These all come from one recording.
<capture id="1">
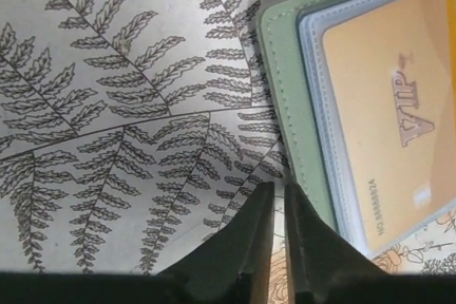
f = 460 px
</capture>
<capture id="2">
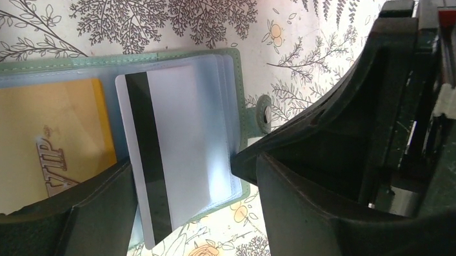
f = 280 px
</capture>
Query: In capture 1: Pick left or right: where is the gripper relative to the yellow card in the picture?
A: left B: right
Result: A
